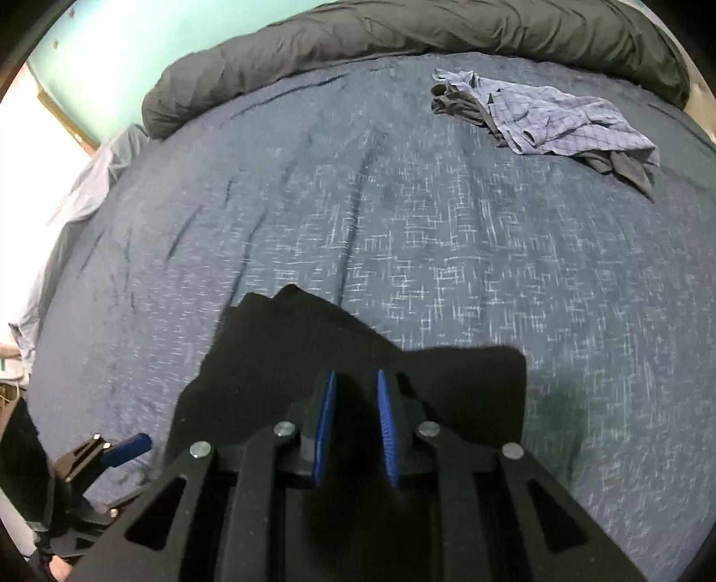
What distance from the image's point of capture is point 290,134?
0.36m

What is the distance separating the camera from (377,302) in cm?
20.1

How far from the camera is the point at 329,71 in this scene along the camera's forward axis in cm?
46.5

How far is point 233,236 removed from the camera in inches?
11.02

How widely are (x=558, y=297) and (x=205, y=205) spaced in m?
0.43

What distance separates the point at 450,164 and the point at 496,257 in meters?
0.12

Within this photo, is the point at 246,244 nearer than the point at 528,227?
No

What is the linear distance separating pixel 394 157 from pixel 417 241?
0.405 ft

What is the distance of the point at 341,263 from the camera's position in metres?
0.22

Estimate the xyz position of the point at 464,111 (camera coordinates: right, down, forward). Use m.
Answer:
(0.136, -0.250, 0.264)

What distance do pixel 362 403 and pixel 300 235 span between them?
17.9 cm

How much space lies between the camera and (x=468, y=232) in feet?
0.67

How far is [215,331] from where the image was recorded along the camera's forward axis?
23.1 centimetres

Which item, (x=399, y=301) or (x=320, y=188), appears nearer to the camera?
(x=399, y=301)

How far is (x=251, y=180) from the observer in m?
0.33

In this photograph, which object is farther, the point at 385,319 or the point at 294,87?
the point at 294,87

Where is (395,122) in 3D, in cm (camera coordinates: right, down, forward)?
(5.1, -24.8, 30.4)
